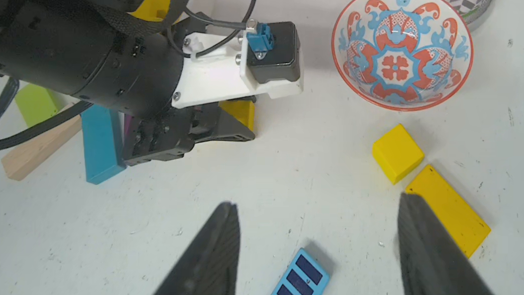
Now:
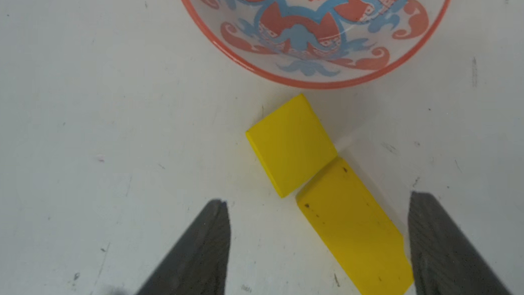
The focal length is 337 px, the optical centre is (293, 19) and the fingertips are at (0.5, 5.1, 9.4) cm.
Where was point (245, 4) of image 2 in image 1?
[364, 84]
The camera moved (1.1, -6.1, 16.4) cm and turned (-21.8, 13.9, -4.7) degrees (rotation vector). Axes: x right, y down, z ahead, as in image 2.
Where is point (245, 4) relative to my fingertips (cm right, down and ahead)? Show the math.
Match in image 1: (364, 84)
Lens distortion: small, but non-square pixels can throw off triangulation
Depth: about 17.2 cm
Right of the camera = (x - centre x) * depth / focal length = (245 - 293) * 17.2 / 337 = -2.4 cm
Down from the camera = (y - centre y) * depth / focal length = (4 - 19) * 17.2 / 337 = -0.8 cm
Offset = (right, down, depth) - fingertips = (-2.4, -0.8, 17.2) - (0.5, 5.1, 9.4) = (-2.9, -5.9, 7.8) cm
Would the fingertips close on that exact spot? no
